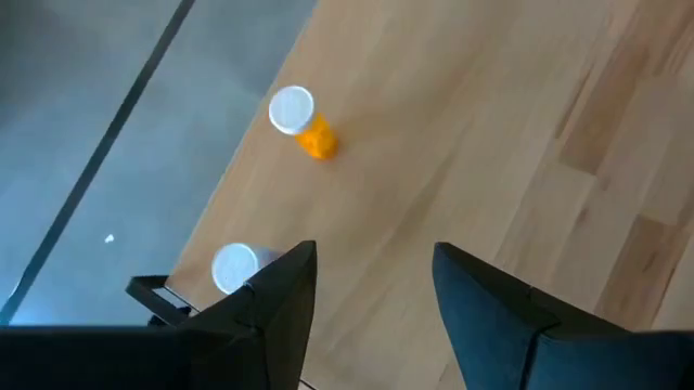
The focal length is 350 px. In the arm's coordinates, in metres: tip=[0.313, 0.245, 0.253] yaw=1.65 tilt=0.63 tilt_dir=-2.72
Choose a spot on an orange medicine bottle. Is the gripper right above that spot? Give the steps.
Orange medicine bottle: pixel (297, 120)
Spot straight below the gripper: (412, 271)
Gap right in the image ≈ -0.053 m
Gap up in the image ≈ 0.079 m
Image right, in the arm's axes = (cos(yaw), sin(yaw)) = (cos(1.65), sin(1.65)) = (-0.079, 0.997)
Image up, in the arm's axes = (-sin(yaw), cos(yaw)) = (-0.997, -0.079)
Move = gap right × image right + gap up × image up = -0.053 × (-0.079, 0.997) + 0.079 × (-0.997, -0.079) = (-0.075, -0.059) m
New position = tip + move = (0.313, 0.245) + (-0.075, -0.059) = (0.238, 0.186) m
Distance to move = √((-0.075)² + (-0.059)²) = 0.095 m
Lined up (within 0.02 m)? 0.095 ≥ 0.02, so no
